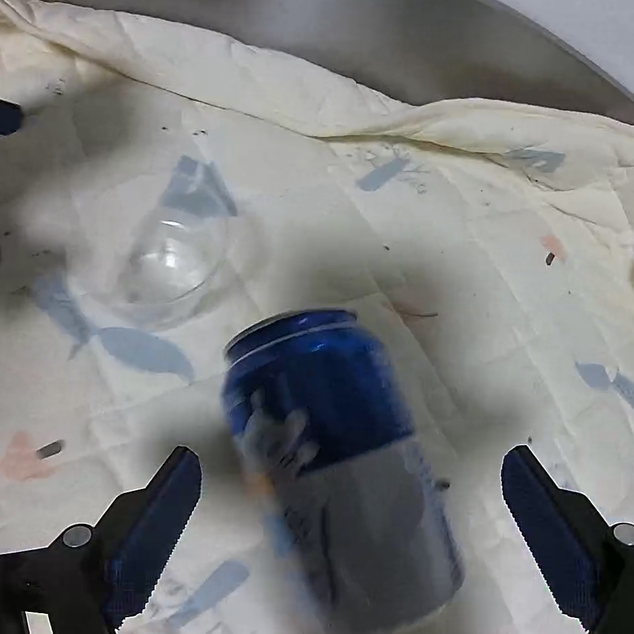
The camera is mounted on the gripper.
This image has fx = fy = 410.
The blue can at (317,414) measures 2.0 in across.
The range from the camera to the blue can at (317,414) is 4.7 in.
